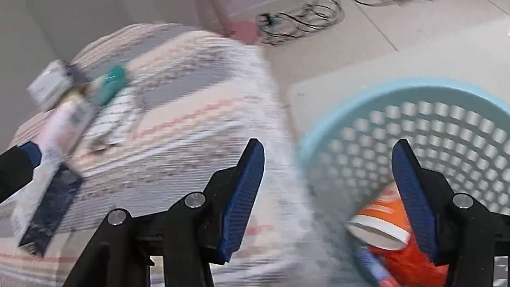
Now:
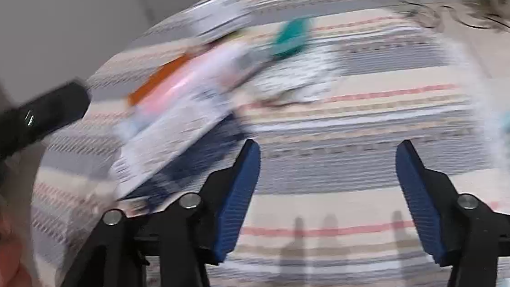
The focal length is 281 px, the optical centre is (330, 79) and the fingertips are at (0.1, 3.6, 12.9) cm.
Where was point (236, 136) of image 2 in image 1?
[76, 183]
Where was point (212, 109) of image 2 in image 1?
[51, 165]
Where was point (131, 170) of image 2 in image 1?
[20, 223]
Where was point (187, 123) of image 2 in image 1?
[40, 180]
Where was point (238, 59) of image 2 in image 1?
[68, 119]
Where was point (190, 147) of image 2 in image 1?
[43, 198]
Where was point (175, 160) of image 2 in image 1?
[38, 210]
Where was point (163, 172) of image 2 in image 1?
[35, 221]
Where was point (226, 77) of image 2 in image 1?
[60, 137]
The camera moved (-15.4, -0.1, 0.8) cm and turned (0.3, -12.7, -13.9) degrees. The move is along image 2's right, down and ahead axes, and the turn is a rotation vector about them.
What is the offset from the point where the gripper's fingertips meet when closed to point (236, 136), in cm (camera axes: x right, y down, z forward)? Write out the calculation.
In image 1: (76, 183)
Lens distortion: too large to triangulate
Depth ≈ 22.6 cm
Right of the camera ≈ -8.1 cm
Down from the camera ≈ 4.9 cm
Offset = (right, down, depth) - fingertips = (-8.1, 4.9, 22.6) - (0.1, 3.6, 12.9) = (-8.2, 1.3, 9.7) cm
Between the fingers? no
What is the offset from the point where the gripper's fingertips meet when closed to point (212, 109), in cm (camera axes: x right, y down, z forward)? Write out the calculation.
In image 1: (51, 165)
Lens distortion: too large to triangulate
Depth ≈ 20.9 cm
Right of the camera ≈ -9.4 cm
Down from the camera ≈ 2.4 cm
Offset = (right, down, depth) - fingertips = (-9.4, 2.4, 20.9) - (0.1, 3.6, 12.9) = (-9.5, -1.2, 8.0) cm
Between the fingers? no
